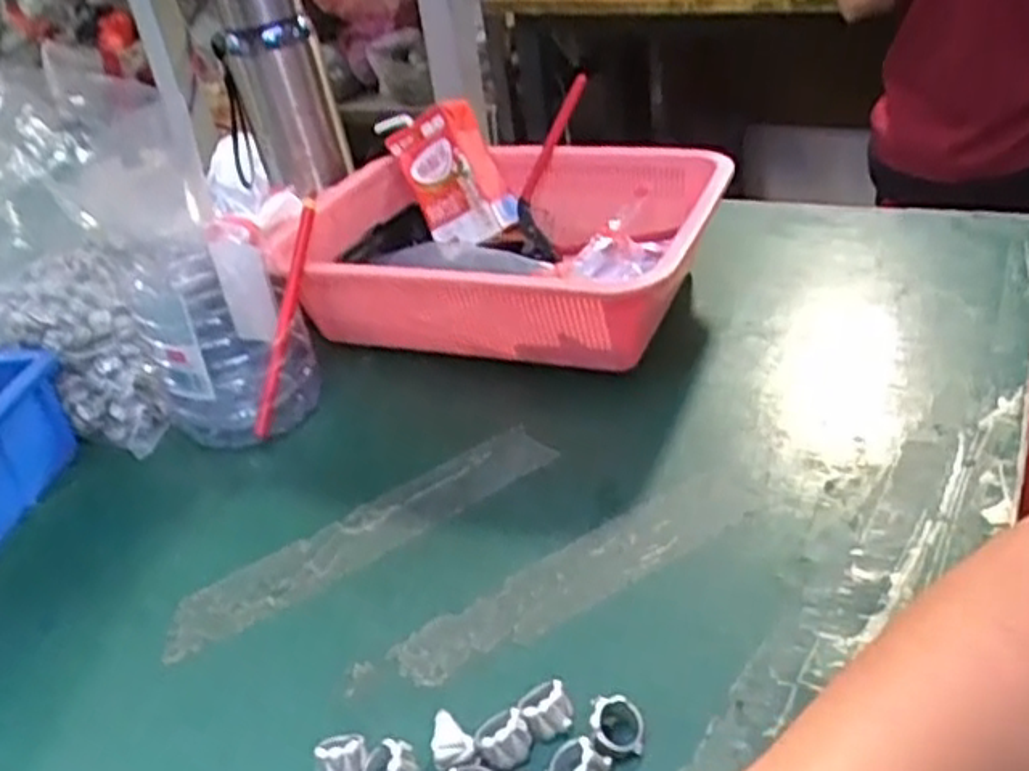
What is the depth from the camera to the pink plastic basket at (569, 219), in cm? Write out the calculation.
Opposite edges: (317, 219), (693, 260)
Real size across the line of sight ≈ 27.8 cm
Size in pixels = √((693 - 317)² + (260 - 219)²) = 378 px
Focal length ≈ 930 px
Distance = focal length · real size / size in pixels = 930 · 27.8 / 378 = 68.4 cm
